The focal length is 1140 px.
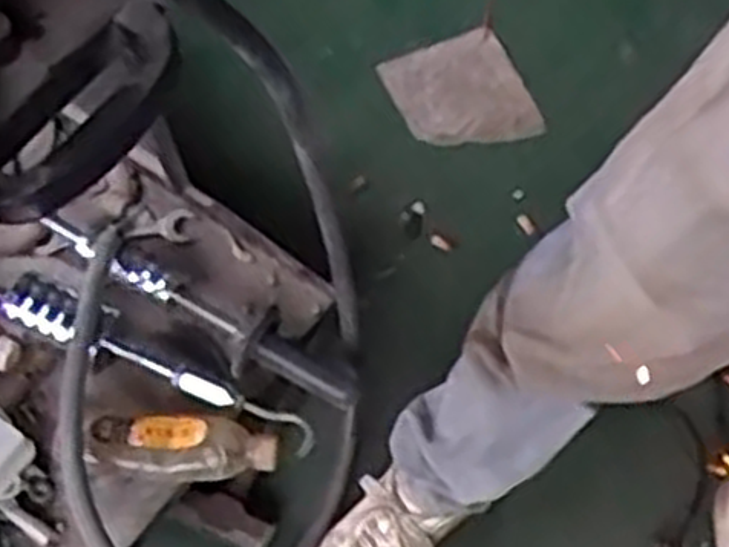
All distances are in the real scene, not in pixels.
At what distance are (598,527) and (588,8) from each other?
0.66 metres

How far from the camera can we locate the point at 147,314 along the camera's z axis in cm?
115.2

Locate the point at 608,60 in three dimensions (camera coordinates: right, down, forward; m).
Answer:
(0.299, -0.258, 1.423)

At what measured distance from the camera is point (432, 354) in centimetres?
131.1

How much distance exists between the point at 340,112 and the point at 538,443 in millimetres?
604

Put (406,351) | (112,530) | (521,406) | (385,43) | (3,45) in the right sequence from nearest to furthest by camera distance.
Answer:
(3,45) → (521,406) → (112,530) → (406,351) → (385,43)

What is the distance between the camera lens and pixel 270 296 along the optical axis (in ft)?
3.84

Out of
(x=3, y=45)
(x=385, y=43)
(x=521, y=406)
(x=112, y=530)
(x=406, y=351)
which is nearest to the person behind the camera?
(x=3, y=45)

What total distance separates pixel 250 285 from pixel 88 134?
575 mm

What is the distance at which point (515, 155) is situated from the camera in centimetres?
139.2

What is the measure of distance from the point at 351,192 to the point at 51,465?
0.49 meters

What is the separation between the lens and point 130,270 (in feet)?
3.64

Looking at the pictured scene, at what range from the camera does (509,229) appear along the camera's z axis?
4.465ft

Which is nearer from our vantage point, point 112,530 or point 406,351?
point 112,530

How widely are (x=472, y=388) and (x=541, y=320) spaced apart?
183mm

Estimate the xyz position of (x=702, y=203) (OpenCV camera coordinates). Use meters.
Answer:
(0.170, -0.035, 0.580)

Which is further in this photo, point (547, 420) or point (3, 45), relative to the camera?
point (547, 420)

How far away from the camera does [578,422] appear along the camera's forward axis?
938 millimetres

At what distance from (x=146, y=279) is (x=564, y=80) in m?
0.59

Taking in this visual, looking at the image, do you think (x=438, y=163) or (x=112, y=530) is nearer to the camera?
(x=112, y=530)

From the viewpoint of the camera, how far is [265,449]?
102.1 cm

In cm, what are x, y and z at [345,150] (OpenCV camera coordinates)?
(-2.3, -14.6, 138.9)

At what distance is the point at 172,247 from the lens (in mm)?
1188
